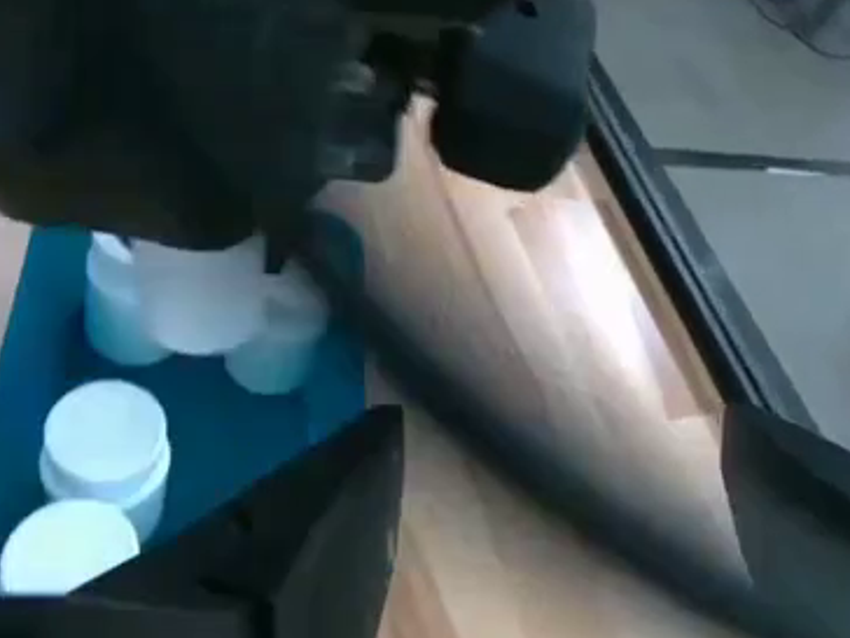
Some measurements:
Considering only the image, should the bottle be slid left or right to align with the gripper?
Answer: right
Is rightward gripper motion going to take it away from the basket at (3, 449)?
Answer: Yes.
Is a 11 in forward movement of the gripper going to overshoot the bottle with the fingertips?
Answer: Yes.
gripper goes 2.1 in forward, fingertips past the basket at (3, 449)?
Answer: No.
